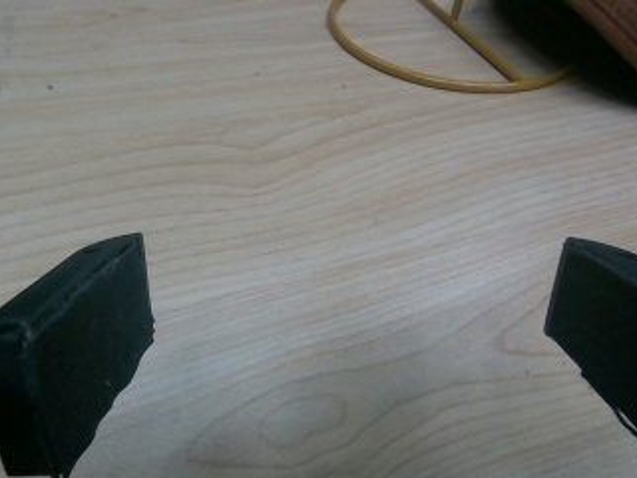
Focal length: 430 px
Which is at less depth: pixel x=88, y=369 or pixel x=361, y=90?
Pixel x=88, y=369

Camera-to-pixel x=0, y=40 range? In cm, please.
24.3 cm

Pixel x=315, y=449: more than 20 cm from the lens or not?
No

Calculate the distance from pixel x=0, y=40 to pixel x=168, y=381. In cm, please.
24.2 cm

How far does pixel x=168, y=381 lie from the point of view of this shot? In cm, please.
12.4 cm

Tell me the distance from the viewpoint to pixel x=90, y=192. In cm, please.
17.0 cm

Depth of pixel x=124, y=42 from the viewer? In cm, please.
24.9 cm

